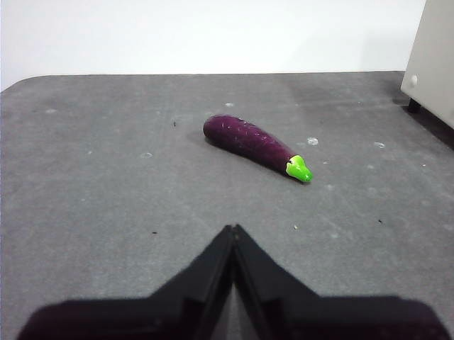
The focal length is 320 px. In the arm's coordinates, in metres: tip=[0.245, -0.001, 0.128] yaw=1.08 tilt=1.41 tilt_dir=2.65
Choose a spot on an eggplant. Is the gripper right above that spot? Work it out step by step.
Eggplant: at (255, 145)
Spot straight below the gripper: below the image
Offset right in the image ~ 0.029 m
Offset up in the image ~ 0.268 m
Image right, in the arm's axes = (cos(yaw), sin(yaw)) = (cos(1.08), sin(1.08)) = (0.471, 0.882)
Image up, in the arm's axes = (-sin(yaw), cos(yaw)) = (-0.882, 0.471)
Move = offset right * image right + offset up * image up = 0.029 * (0.471, 0.882) + 0.268 * (-0.882, 0.471) = (-0.223, 0.152) m
Target = tip + move = (0.245, -0.001) + (-0.223, 0.152) = (0.022, 0.151) m
Length of the move = sqrt((-0.223)**2 + 0.152**2) = 0.270 m
Lined up (within 0.02 m)? 0.270 >= 0.02, so no
